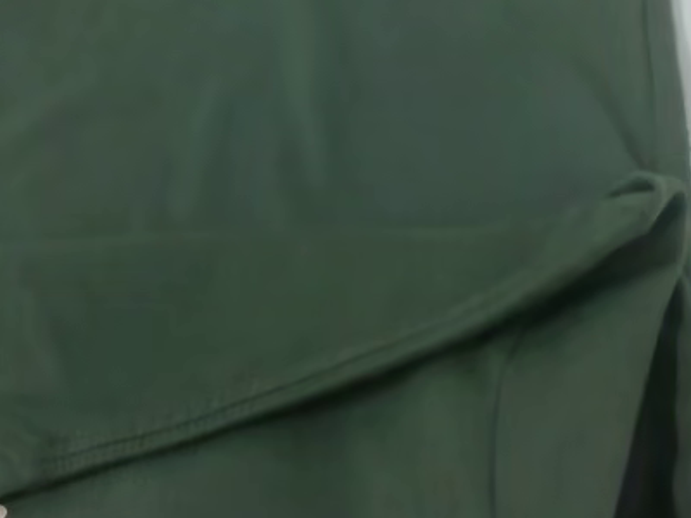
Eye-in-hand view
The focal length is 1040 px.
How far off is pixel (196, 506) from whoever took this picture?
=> About 26.1 cm from the camera.
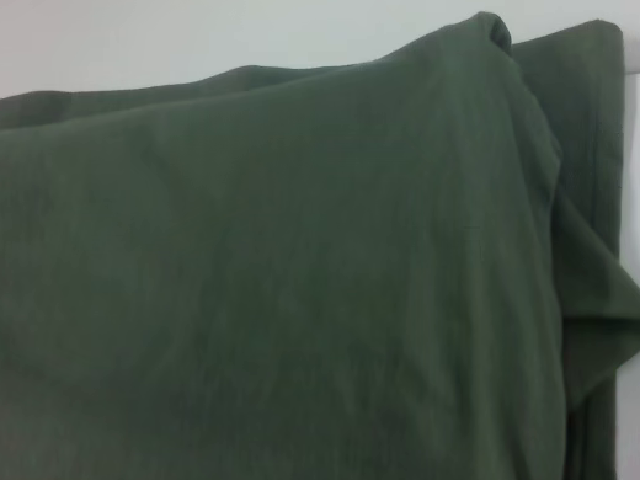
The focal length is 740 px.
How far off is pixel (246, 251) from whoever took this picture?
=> About 28.6 cm from the camera.
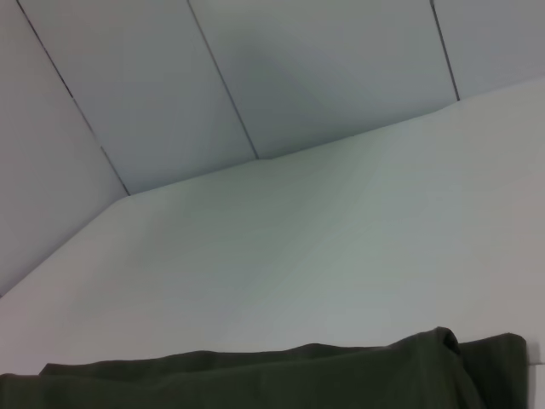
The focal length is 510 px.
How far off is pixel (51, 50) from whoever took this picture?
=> About 109.6 cm from the camera.
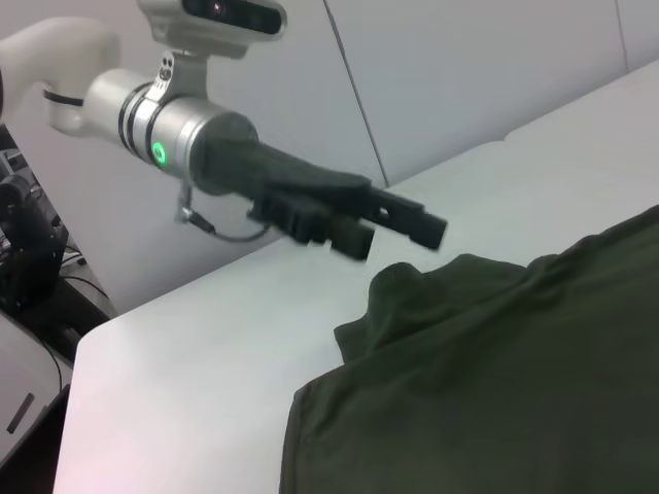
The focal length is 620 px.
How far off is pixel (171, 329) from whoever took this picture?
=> About 68.1 cm from the camera.
